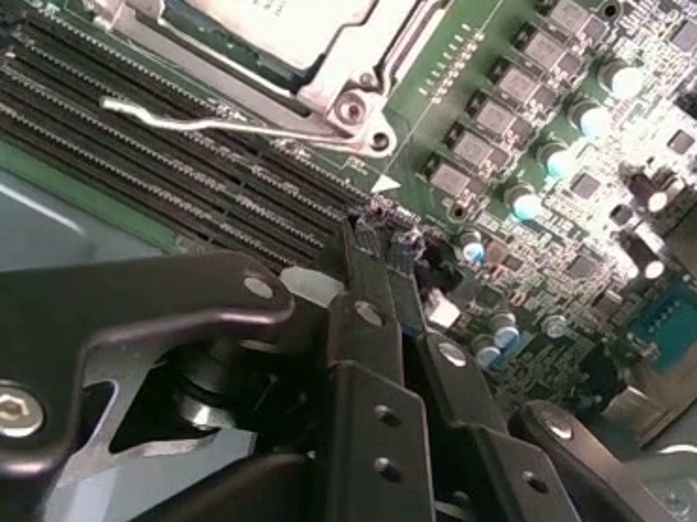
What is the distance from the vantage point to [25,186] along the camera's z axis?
21.2 centimetres

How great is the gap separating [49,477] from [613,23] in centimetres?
18.4

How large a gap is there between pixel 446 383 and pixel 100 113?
0.440ft

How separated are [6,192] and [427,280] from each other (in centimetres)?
12.4

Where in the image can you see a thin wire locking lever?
(183, 124)

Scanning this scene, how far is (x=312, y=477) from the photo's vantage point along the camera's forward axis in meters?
0.086

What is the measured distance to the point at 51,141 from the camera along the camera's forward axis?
20.6 centimetres

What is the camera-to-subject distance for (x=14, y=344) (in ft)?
0.260

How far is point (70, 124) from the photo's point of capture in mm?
204

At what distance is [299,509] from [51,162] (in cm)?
15.9

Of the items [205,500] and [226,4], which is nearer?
[205,500]

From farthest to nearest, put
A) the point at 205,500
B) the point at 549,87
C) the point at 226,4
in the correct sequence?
the point at 549,87
the point at 226,4
the point at 205,500

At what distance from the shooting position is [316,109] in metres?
0.201

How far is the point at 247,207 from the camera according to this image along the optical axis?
219 millimetres

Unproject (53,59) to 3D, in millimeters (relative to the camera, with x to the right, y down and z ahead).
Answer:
(-79, -54, 198)

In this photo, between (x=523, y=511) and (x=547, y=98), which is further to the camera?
(x=547, y=98)

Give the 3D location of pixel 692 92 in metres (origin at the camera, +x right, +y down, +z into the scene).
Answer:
(0.094, -0.046, 0.210)

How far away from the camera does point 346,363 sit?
105 mm
